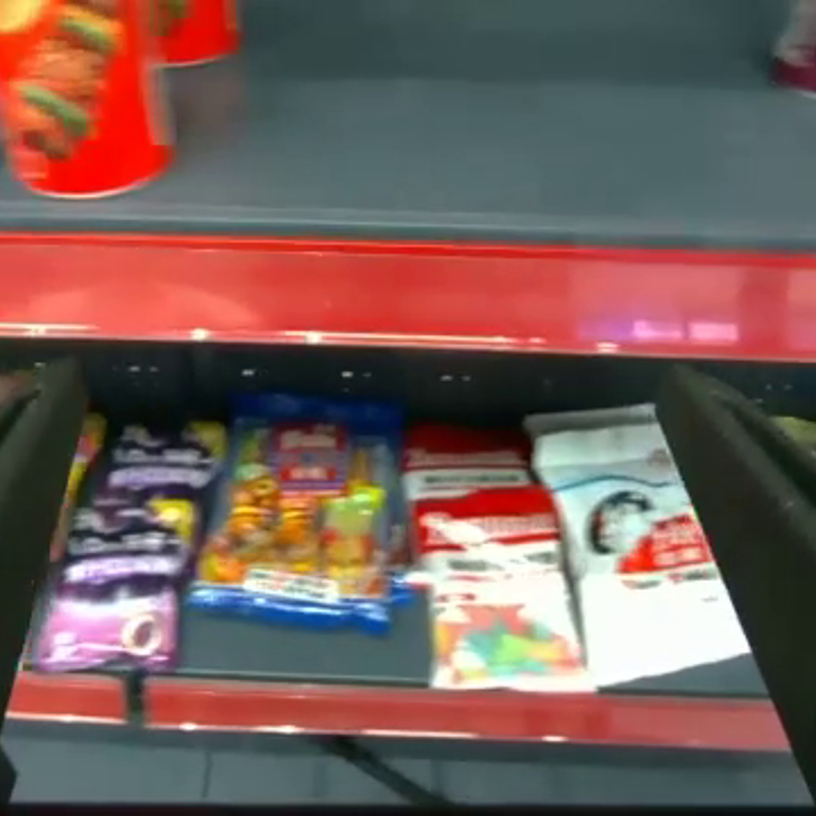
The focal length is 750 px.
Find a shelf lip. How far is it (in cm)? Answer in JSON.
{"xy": [721, 304], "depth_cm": 27.9}
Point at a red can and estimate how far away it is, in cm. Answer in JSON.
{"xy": [66, 48], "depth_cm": 25.8}
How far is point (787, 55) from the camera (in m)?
0.374
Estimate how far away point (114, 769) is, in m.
0.900
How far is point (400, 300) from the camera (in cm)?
28.4
